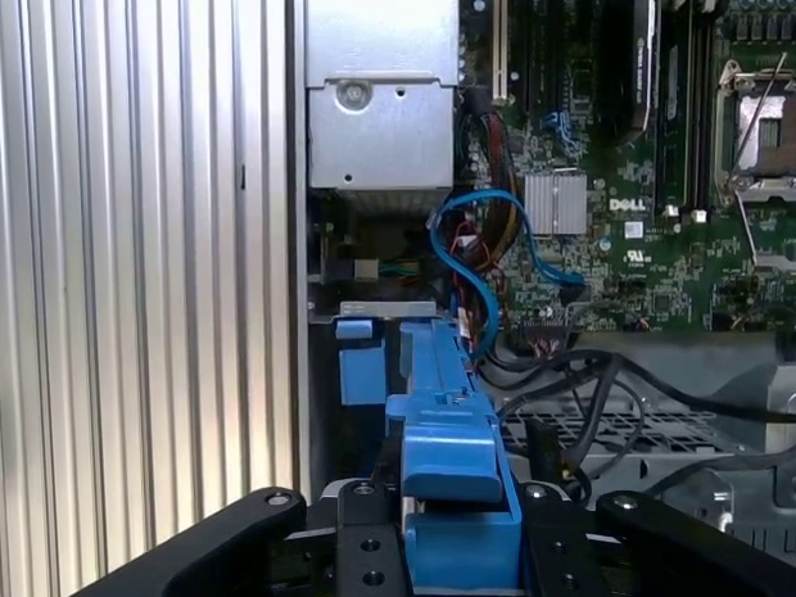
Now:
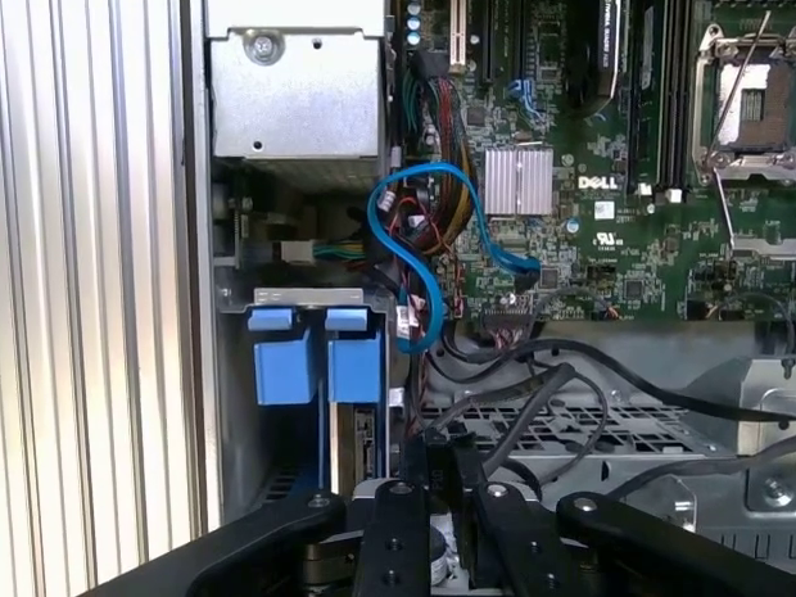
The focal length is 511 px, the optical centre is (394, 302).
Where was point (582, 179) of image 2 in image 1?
[613, 201]
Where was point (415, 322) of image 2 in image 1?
[466, 333]
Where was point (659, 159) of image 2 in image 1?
[685, 183]
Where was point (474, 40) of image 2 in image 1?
[514, 76]
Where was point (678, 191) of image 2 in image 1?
[703, 212]
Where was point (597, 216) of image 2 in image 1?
[627, 235]
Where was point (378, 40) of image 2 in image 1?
[452, 88]
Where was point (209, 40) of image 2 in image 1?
[308, 89]
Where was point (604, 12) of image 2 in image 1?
[637, 54]
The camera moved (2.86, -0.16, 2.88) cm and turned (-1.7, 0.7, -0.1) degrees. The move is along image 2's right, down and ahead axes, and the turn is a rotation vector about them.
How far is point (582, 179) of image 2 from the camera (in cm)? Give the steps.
Match in image 1: (613, 201)
Lens distortion: small
Without the rotation = (613, 201) rotated by (1.7, -0.7, 0.1) degrees = (607, 186)
Parallax in x = 607 - 582 = 25 px
Pixels from centre = 607 - 394 = 213 px
Depth = (focal length × move right - pixels from centre × move ahead) / parallax = (511 × 2.86 - 213 × 2.88) / 25 = (1461.46 - 613.44) / 25 = 848.02 / 25 = 33.9 cm
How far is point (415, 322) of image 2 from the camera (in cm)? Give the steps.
Match in image 1: (466, 333)
Lens distortion: small
Without the rotation = (466, 333) rotated by (1.7, -0.7, 0.1) degrees = (460, 318)
Parallax in x = 460 - 415 = 45 px
Pixels from centre = 460 - 394 = 66 px
Depth = (focal length × move right - pixels from centre × move ahead) / parallax = (511 × 2.86 - 66 × 2.88) / 45 = (1461.46 - 190.08) / 45 = 1271.38 / 45 = 28.3 cm
